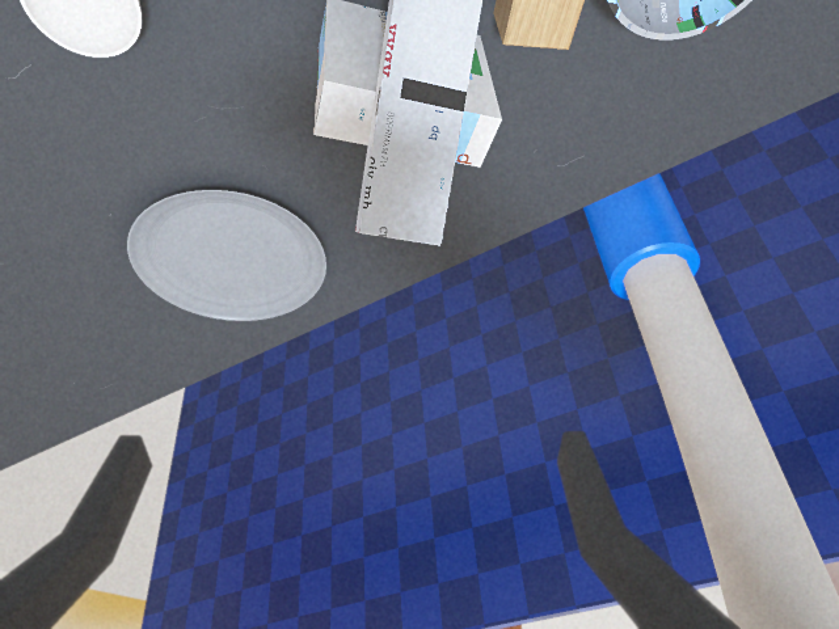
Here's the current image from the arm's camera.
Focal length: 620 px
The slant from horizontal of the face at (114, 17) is 1°.
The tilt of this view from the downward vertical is 52°.
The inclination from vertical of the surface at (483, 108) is 1°.
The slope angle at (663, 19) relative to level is 70°.
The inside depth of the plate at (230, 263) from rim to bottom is 1.0 centimetres.
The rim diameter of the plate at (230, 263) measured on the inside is 17.6 centimetres.
